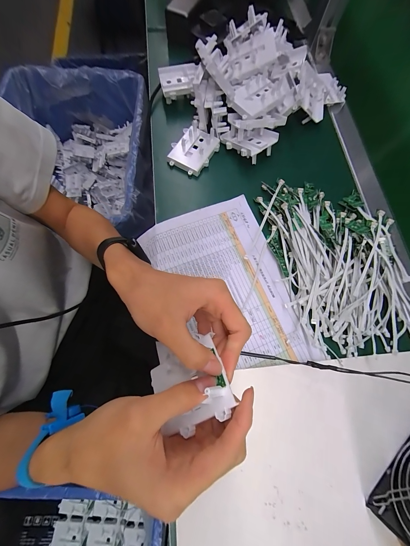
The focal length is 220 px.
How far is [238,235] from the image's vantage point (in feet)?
1.119

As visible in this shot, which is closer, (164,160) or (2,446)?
(2,446)

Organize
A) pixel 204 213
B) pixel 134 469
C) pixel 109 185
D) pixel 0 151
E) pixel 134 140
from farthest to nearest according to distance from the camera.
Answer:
1. pixel 109 185
2. pixel 134 140
3. pixel 204 213
4. pixel 0 151
5. pixel 134 469

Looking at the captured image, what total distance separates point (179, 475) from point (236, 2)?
0.872m

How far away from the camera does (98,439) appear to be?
0.491 ft

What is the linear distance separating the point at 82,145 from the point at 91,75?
208mm

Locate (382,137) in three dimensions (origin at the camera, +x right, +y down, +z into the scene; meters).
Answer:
(0.635, -0.487, 0.781)

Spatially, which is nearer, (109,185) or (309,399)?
(309,399)

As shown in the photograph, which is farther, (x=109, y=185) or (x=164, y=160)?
(x=109, y=185)

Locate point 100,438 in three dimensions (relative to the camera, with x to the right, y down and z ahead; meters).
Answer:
(-0.072, 0.114, 0.150)

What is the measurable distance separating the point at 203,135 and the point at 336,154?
0.241 metres

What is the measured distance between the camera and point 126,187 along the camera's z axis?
0.545m

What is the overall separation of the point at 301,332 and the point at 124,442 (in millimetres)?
245

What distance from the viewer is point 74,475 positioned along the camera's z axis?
0.149 m

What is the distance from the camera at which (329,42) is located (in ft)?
1.429

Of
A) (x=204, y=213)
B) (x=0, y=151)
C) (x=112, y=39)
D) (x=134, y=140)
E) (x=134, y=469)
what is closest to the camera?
(x=134, y=469)

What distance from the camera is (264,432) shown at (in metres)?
0.265

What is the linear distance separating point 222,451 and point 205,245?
0.247 m

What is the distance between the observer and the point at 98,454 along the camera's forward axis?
14.3 cm

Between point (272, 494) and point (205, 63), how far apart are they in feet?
1.832

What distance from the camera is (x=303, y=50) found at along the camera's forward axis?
0.376 meters

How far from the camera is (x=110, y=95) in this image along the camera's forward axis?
681 millimetres

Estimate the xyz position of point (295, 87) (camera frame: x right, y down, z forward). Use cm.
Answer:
(14.6, -30.0, 35.3)
